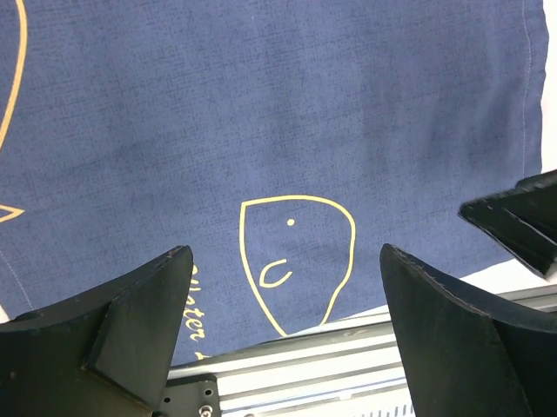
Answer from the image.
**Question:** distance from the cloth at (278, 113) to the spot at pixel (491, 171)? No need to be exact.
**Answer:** Approx. 23 cm

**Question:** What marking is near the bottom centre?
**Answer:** There is a yellow outlined shape with a dot and a small curved line inside it.

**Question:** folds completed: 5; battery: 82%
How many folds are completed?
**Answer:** 5 folds.

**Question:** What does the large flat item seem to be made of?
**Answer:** It seems to be made of woven fabric.

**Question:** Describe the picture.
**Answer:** A blue cloth with yellow line drawings lies spread on a light surface, with dark gripper fingers at the bottom and another dark gripper-like part at the right.

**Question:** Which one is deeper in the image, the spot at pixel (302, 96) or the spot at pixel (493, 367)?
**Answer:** The spot at pixel (302, 96)

